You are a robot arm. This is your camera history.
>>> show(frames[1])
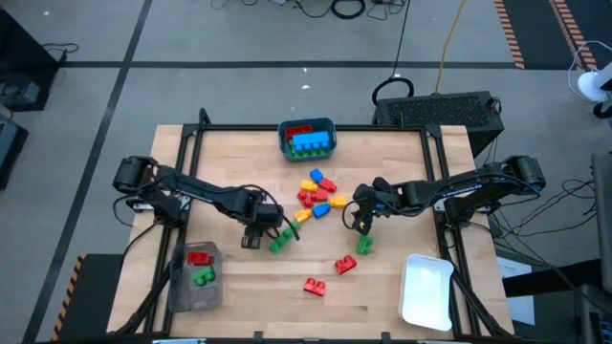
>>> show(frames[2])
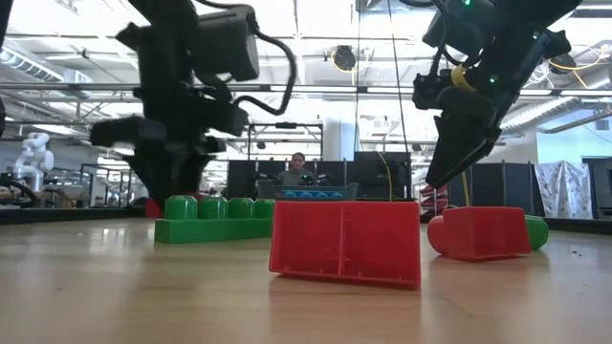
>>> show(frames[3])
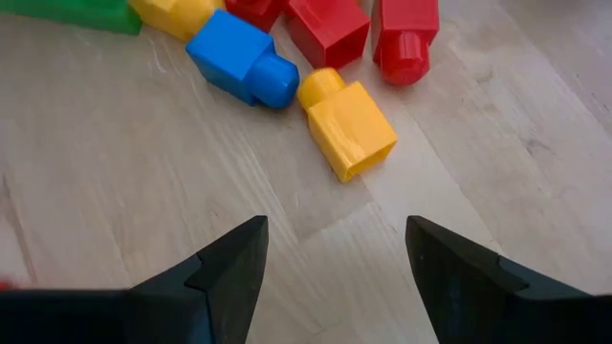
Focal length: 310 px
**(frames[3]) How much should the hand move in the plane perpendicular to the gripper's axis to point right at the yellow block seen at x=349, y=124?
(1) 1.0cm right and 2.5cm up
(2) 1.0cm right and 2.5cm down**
1

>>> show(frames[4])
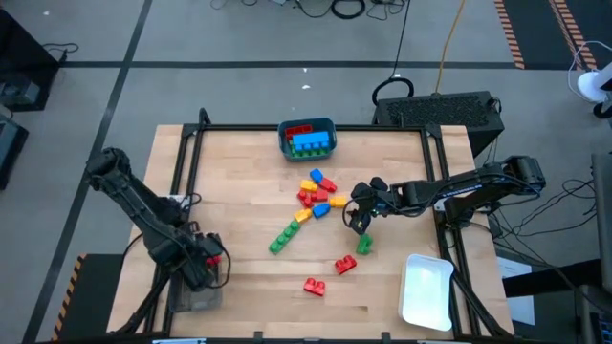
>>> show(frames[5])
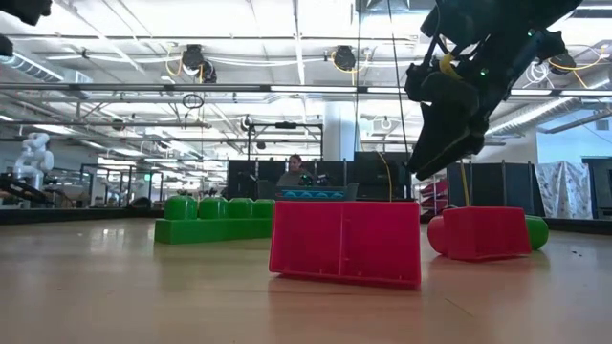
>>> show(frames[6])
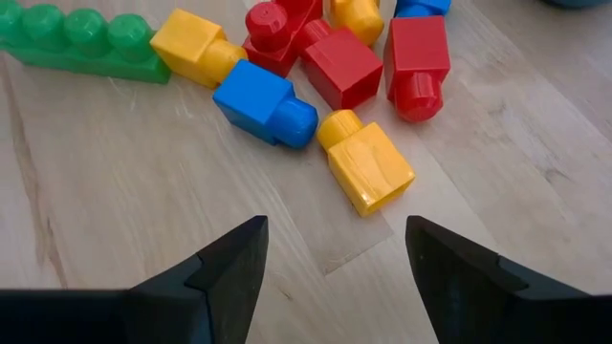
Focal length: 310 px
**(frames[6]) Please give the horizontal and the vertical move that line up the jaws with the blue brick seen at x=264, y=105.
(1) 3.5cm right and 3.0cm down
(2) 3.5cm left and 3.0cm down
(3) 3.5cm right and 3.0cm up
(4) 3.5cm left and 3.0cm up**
4

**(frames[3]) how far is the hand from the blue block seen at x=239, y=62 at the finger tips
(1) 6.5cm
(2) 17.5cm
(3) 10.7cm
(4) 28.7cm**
3

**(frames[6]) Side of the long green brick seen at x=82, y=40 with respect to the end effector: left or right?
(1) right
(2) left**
2

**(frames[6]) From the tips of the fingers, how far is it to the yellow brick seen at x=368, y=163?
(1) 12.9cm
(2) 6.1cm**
2

